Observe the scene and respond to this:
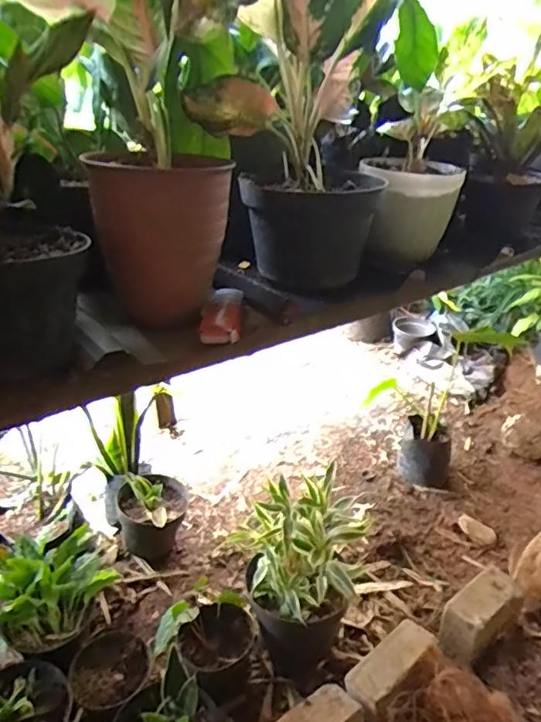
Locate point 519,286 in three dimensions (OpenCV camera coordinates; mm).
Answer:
(978, -293, 2074)

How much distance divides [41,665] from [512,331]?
1.820 m

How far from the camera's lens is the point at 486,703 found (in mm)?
881

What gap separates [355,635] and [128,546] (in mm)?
563

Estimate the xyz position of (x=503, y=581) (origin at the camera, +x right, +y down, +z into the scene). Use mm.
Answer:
(463, 439, 1051)

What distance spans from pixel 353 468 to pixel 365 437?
15.2cm

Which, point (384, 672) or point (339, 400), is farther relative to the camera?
point (339, 400)

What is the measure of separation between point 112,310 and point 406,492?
3.485ft

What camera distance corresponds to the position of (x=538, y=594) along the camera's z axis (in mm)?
1098

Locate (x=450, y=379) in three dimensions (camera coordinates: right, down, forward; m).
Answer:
(0.673, 0.068, 1.979)

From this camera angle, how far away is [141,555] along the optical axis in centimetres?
128.2

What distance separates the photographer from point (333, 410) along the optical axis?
186.8 cm

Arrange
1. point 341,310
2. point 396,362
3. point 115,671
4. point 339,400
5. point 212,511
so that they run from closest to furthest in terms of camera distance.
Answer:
1. point 341,310
2. point 115,671
3. point 212,511
4. point 339,400
5. point 396,362

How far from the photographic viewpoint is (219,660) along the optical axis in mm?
952

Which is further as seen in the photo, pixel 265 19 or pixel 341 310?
pixel 341 310

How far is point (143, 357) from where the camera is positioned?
58.3cm

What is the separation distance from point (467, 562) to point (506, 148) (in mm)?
944

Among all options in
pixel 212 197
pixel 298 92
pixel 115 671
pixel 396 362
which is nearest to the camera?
pixel 212 197

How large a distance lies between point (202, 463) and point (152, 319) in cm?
96.1

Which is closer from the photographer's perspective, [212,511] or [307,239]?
[307,239]

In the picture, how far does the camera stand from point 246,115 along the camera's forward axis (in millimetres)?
667

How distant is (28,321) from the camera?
53.1 cm

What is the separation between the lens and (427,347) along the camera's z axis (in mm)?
2114
